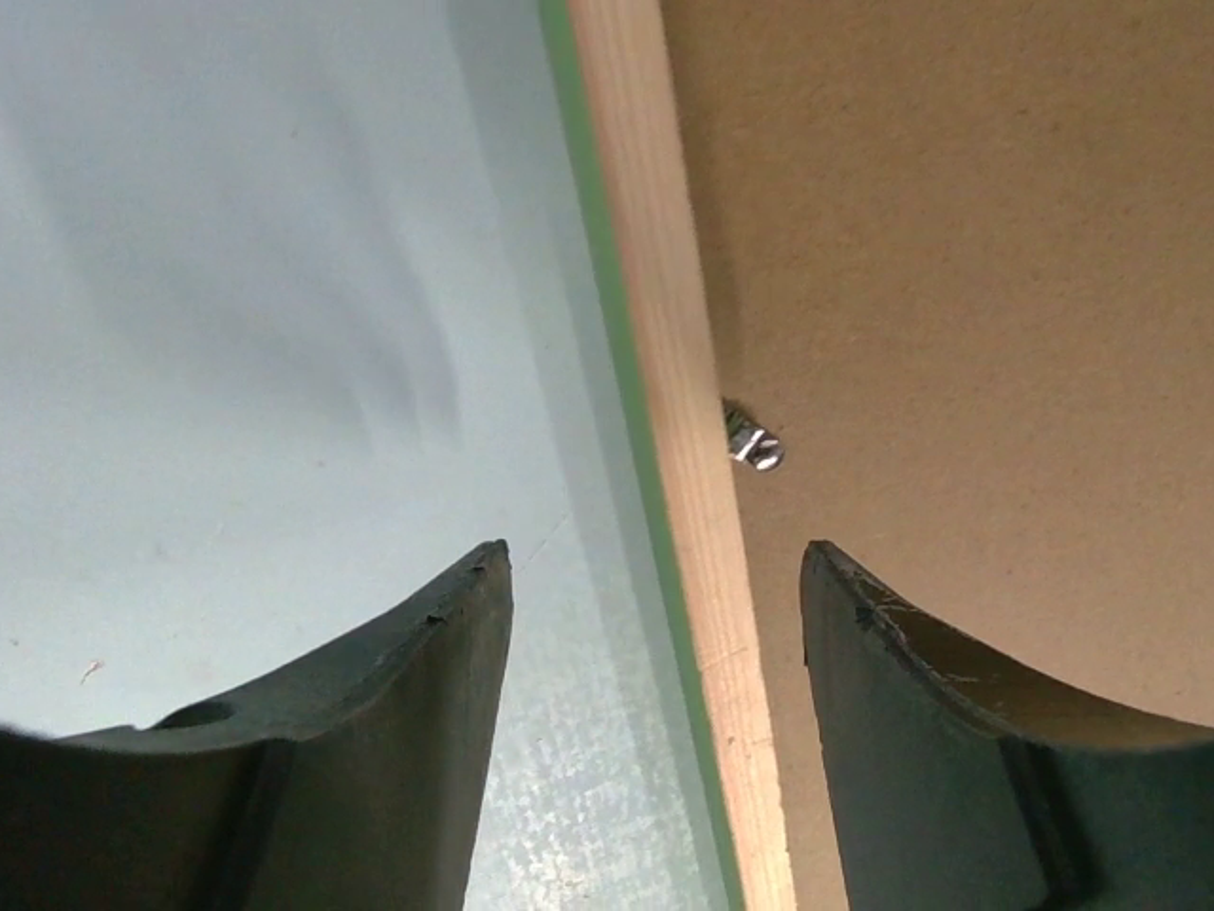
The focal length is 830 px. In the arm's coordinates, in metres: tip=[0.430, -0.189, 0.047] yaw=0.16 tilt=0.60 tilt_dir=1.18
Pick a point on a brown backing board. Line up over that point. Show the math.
Brown backing board: pixel (1078, 219)
Spot straight below the gripper: (589, 485)
Error right in the image: about 0.110 m
Error up in the image: about 0.052 m
Image right, in the arm's axes = (cos(yaw), sin(yaw)) = (cos(0.16), sin(0.16)) = (0.987, 0.159)
Image up, in the arm's axes = (-sin(yaw), cos(yaw)) = (-0.159, 0.987)
Move = error right * image right + error up * image up = 0.110 * (0.987, 0.159) + 0.052 * (-0.159, 0.987) = (0.100, 0.069) m
New position = tip + move = (0.430, -0.189) + (0.100, 0.069) = (0.530, -0.120) m
Distance to move = sqrt(0.100^2 + 0.069^2) = 0.121 m
Lined up before moving (within 0.02 m)? 0.121 >= 0.02, so no
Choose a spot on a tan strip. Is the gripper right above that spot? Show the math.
Tan strip: pixel (619, 42)
Spot straight below the gripper: (589, 485)
Error right in the image: about 0.002 m
Error up in the image: about 0.084 m
Image right, in the arm's axes = (cos(yaw), sin(yaw)) = (cos(0.16), sin(0.16)) = (0.987, 0.159)
Image up, in the arm's axes = (-sin(yaw), cos(yaw)) = (-0.159, 0.987)
Move = error right * image right + error up * image up = 0.002 * (0.987, 0.159) + 0.084 * (-0.159, 0.987) = (-0.011, 0.083) m
New position = tip + move = (0.430, -0.189) + (-0.011, 0.083) = (0.419, -0.106) m
Distance to move = sqrt((-0.011)^2 + 0.083^2) = 0.084 m
Lined up (within 0.02 m)? 0.084 >= 0.02, so no
